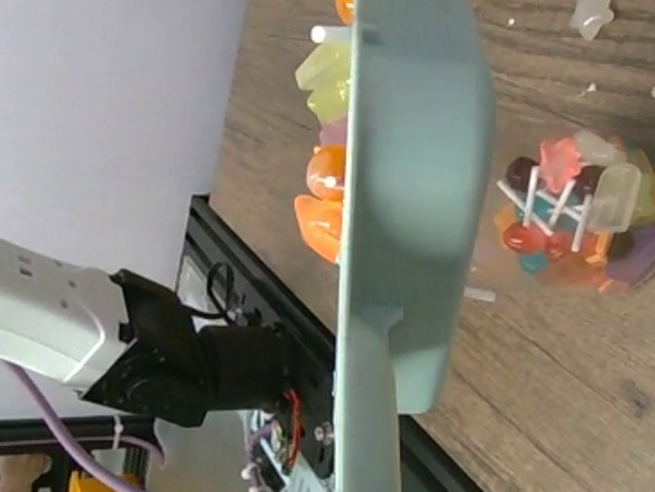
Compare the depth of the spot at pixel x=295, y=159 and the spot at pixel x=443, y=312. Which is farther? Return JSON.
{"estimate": "spot at pixel x=295, y=159"}

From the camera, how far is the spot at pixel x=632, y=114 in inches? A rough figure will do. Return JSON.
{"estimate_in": 11}

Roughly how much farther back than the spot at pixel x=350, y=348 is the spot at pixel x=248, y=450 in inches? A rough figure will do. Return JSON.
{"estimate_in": 18}

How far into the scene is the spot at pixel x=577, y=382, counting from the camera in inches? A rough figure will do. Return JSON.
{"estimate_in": 11}

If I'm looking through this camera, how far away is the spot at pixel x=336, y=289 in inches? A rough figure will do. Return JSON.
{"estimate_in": 19}

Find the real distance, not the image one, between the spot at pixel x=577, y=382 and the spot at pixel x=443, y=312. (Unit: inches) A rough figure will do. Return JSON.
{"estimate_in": 8}

